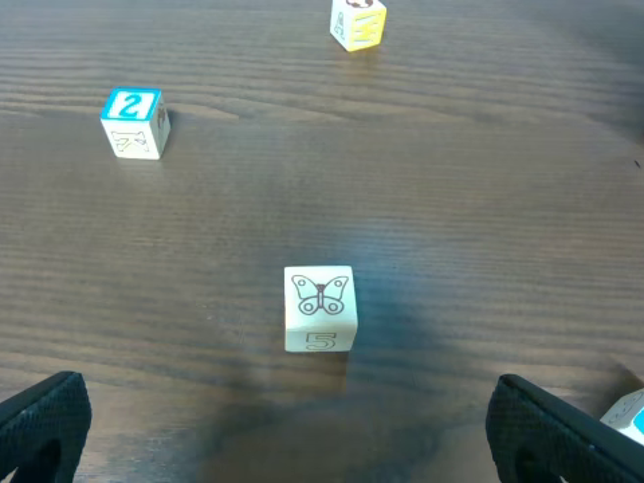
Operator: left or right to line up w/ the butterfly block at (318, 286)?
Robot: The butterfly block at (318, 286)? right.
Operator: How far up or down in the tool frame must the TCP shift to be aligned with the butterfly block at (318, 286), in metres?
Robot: Move the gripper 0.026 metres down.
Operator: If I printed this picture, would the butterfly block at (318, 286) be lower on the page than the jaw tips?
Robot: No.
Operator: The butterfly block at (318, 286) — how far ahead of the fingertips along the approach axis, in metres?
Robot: 0.088 metres forward.
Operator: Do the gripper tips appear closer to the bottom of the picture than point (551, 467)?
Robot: No.
